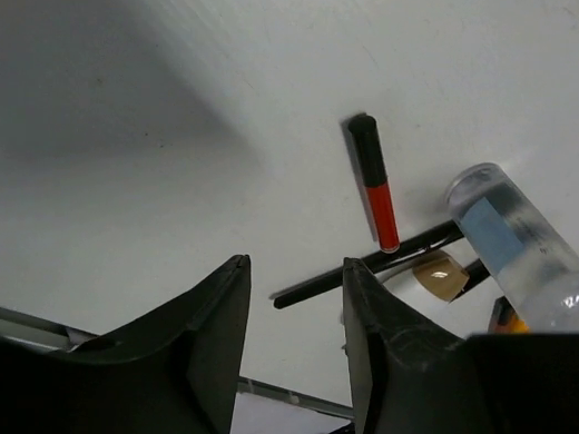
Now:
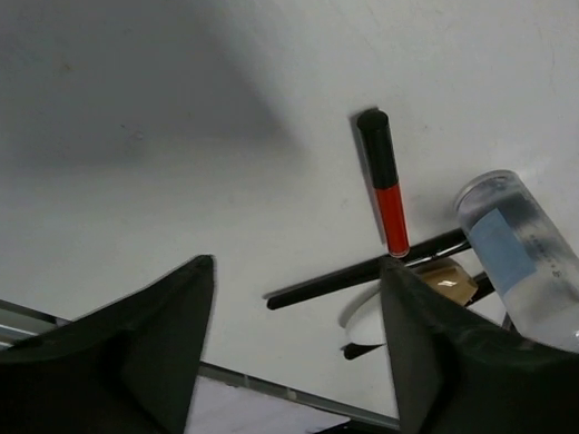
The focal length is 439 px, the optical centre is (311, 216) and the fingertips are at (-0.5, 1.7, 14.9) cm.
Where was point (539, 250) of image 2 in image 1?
[527, 232]
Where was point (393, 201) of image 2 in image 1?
[383, 199]
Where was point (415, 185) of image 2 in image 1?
[409, 180]
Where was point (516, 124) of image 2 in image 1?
[496, 119]
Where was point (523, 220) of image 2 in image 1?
[510, 207]
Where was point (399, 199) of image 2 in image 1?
[388, 197]
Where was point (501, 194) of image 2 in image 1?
[487, 184]
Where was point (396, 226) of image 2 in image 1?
[387, 222]
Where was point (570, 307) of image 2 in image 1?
[559, 279]
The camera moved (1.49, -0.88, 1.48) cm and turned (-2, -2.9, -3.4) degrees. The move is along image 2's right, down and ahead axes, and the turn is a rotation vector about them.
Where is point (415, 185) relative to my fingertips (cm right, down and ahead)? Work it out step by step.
In image 1: (409, 180)
Lens distortion: small
Without the rotation = (409, 180) rotated by (2, 2.9, 3.4) degrees = (435, 171)
Parallax in x = 435 - 415 = 20 px
Pixels from centre = 435 - 311 = 124 px
Depth = (focal length · move right - pixels from centre · move ahead) / parallax = (439 · 1.49 - 124 · 1.48) / 20 = (654.11 - 183.52) / 20 = 470.59 / 20 = 23.5 cm
Right of the camera = (x - centre x) · depth / focal length = (415 - 311) · 23.5 / 439 = 5.6 cm
Down from the camera = (y - centre y) · depth / focal length = (185 - 216) · 23.5 / 439 = -1.7 cm
From the fingertips = (right, down, depth) - fingertips = (5.6, -1.7, 23.5) - (-0.5, 1.7, 14.9) = (6.1, -3.4, 8.6) cm
Between the fingers? no
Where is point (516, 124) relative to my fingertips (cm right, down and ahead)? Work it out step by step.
In image 1: (496, 119)
Lens distortion: small
Without the rotation = (496, 119) rotated by (2, 2.9, 3.4) degrees = (531, 113)
Parallax in x = 531 - 516 = 15 px
Pixels from centre = 531 - 311 = 220 px
Depth = (focal length · move right - pixels from centre · move ahead) / parallax = (439 · 1.49 - 220 · 1.48) / 15 = (654.11 - 325.6) / 15 = 328.51 / 15 = 21.9 cm
Right of the camera = (x - centre x) · depth / focal length = (516 - 311) · 21.9 / 439 = 10.2 cm
Down from the camera = (y - centre y) · depth / focal length = (124 - 216) · 21.9 / 439 = -4.6 cm
From the fingertips = (right, down, depth) - fingertips = (10.2, -4.6, 21.9) - (-0.5, 1.7, 14.9) = (10.7, -6.3, 7.0) cm
Between the fingers? no
